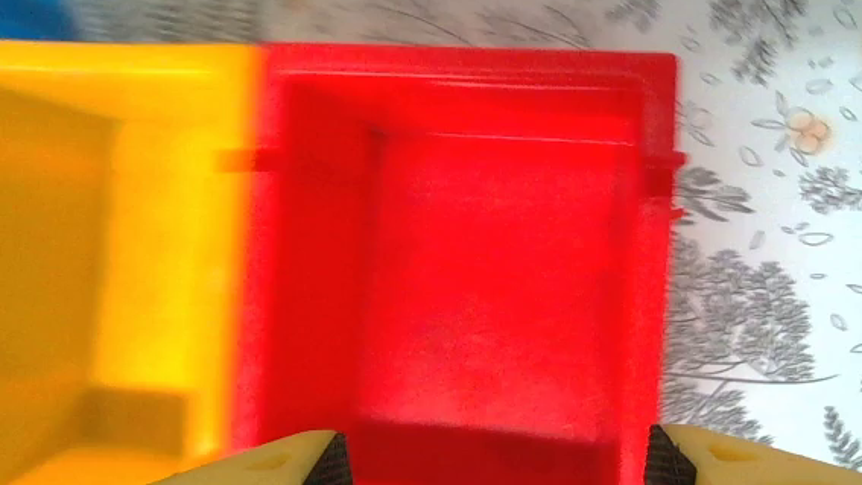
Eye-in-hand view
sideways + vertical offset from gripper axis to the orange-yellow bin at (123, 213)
Left by 16.1cm, down by 3.1cm.
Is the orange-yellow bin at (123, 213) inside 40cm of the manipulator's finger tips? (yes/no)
Yes.
